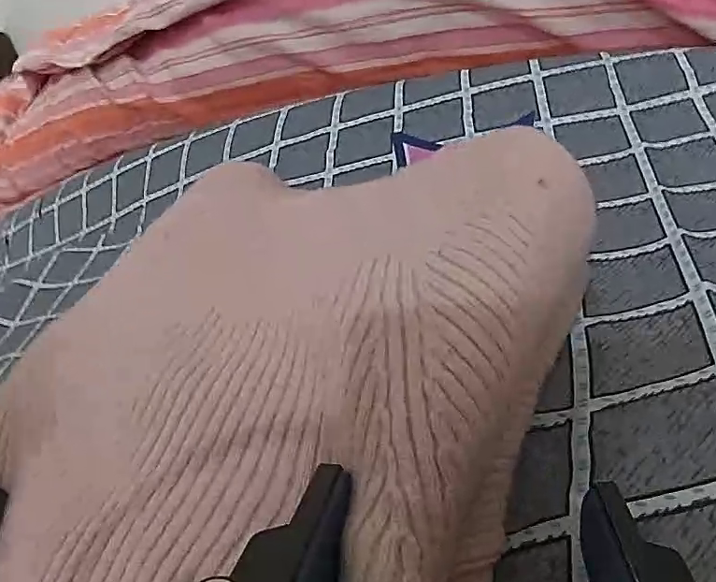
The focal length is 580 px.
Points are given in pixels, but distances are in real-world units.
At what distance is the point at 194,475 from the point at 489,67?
0.964 feet

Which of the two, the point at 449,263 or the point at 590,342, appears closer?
the point at 449,263

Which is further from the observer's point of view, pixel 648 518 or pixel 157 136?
pixel 157 136

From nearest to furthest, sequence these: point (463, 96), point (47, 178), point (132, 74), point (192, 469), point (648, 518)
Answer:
point (648, 518) → point (192, 469) → point (463, 96) → point (132, 74) → point (47, 178)

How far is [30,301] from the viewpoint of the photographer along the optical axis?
0.397 m

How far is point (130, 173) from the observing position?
44.8 cm

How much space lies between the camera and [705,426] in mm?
119

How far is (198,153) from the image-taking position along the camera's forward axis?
41.3 cm

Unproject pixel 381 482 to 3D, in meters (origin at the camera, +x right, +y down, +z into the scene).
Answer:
(0.004, 0.037, 0.108)

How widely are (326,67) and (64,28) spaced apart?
0.442 m

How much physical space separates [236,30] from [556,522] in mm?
455

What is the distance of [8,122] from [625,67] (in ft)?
2.706

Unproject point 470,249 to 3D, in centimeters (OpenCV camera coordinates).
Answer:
(2.9, -1.1, 14.7)

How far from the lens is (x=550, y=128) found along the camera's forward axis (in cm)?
28.7

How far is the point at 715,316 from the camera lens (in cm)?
15.2

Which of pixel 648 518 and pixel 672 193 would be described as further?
pixel 672 193

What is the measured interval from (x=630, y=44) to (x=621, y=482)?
30.4 cm

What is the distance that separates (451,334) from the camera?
128 mm

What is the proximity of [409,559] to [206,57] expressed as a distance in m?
0.477

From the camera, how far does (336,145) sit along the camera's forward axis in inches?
13.73

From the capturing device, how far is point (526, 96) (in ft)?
1.001

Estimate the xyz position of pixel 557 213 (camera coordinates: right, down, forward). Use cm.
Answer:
(5.3, -2.1, 14.7)

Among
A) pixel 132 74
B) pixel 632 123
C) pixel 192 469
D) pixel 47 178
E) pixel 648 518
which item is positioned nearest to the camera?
pixel 648 518
